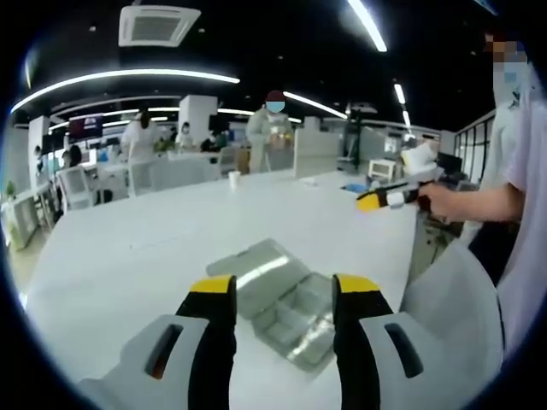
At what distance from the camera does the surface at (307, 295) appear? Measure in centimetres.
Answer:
About 26.8 cm
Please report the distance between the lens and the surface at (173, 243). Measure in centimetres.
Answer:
About 45.7 cm
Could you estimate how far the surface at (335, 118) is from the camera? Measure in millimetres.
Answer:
About 5049 mm
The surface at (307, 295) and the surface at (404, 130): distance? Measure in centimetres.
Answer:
About 593.8 cm
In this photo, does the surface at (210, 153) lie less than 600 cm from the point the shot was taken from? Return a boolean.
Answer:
True
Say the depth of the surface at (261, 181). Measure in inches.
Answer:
About 48.1 in
